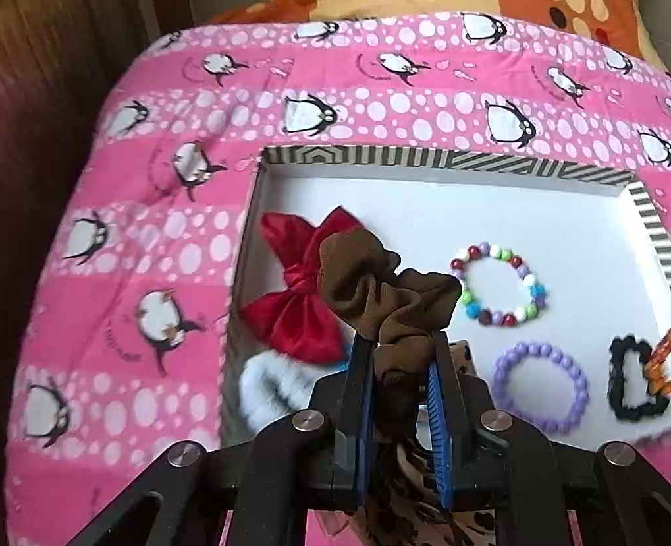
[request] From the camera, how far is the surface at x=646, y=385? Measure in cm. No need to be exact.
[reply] roughly 22 cm
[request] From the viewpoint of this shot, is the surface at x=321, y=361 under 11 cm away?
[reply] no
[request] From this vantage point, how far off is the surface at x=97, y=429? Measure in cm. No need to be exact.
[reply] roughly 22 cm
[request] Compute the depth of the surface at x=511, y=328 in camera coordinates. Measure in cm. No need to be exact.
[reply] roughly 26 cm
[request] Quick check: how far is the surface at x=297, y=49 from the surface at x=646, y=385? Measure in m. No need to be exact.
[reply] roughly 0.45 m
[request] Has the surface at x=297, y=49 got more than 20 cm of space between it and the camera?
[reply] yes
